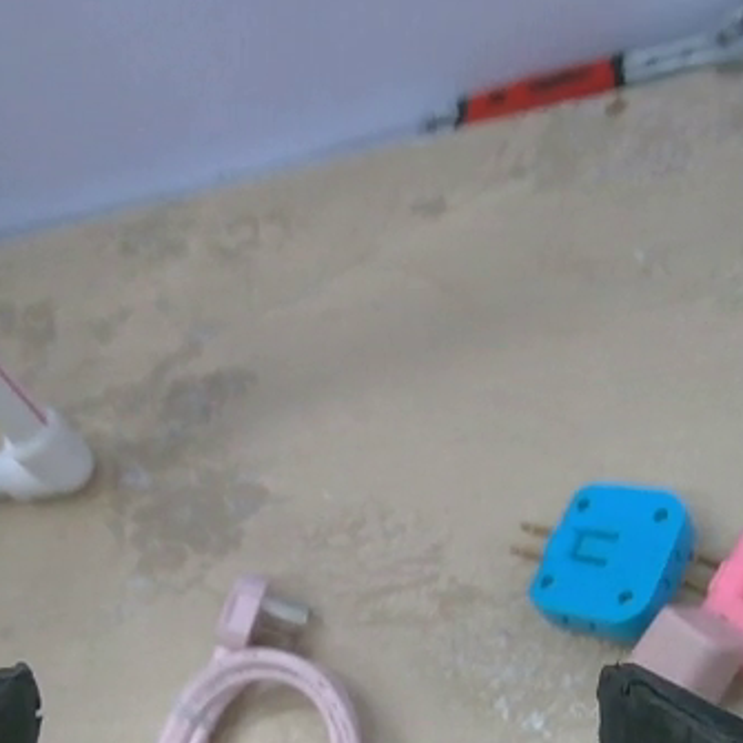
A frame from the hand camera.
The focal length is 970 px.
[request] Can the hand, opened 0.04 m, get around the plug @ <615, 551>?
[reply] No
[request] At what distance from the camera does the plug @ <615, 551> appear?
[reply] About 0.394 m
